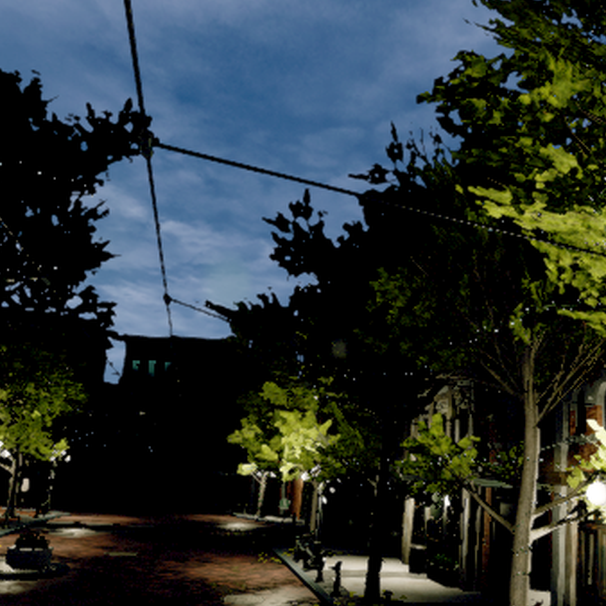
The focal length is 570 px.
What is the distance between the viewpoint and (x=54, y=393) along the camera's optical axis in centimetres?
2195

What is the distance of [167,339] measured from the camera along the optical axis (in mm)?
53904

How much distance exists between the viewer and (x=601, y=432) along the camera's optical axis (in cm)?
518

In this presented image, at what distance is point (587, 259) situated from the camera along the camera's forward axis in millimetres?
5904

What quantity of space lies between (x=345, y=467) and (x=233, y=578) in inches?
244

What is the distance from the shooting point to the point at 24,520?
28.2m

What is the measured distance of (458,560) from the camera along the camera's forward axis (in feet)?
53.5

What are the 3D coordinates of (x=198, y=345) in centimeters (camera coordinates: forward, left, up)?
(5332, 874, -411)

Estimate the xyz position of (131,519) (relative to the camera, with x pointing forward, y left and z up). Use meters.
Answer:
(33.98, 9.61, -12.68)

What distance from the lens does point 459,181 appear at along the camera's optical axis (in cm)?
937

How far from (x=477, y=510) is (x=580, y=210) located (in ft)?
43.3

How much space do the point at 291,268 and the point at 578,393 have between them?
27.3 feet

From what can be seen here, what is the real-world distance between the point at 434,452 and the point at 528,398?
188cm

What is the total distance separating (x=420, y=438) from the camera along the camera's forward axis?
349 inches

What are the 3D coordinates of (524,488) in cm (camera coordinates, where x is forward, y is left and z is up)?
(883, -374, -312)

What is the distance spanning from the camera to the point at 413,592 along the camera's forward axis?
14.7 meters
